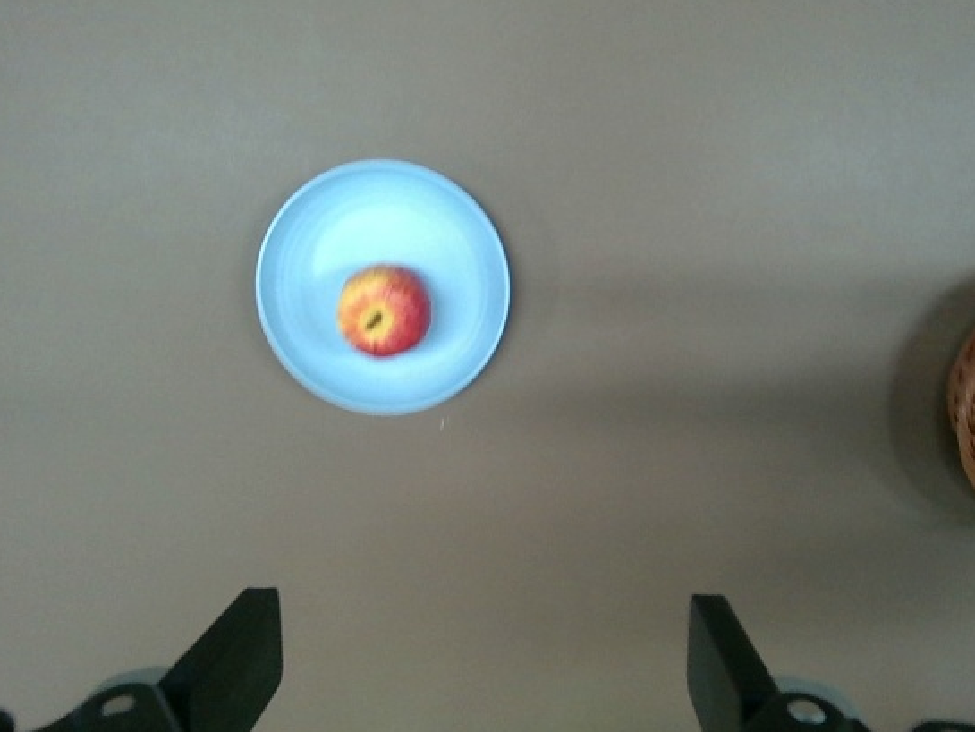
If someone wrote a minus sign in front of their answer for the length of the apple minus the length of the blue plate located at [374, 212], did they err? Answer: No
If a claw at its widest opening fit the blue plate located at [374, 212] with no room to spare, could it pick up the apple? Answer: Yes
